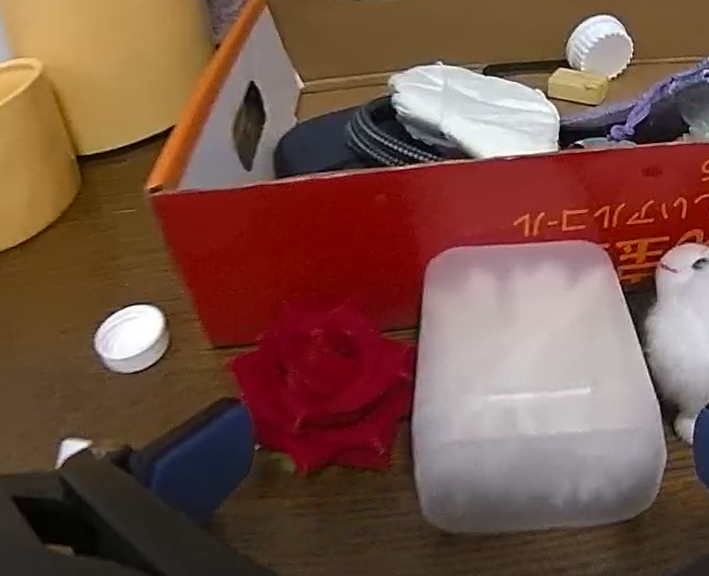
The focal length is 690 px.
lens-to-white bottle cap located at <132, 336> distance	25.9 centimeters
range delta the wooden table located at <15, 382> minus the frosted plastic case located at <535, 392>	9.6 centimeters
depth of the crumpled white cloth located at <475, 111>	27.1 centimeters
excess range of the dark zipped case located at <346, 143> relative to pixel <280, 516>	9.9 centimeters
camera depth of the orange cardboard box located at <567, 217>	21.2 centimeters
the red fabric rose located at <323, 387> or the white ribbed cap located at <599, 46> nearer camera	The red fabric rose
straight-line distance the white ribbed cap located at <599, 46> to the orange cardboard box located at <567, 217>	20.3 centimeters
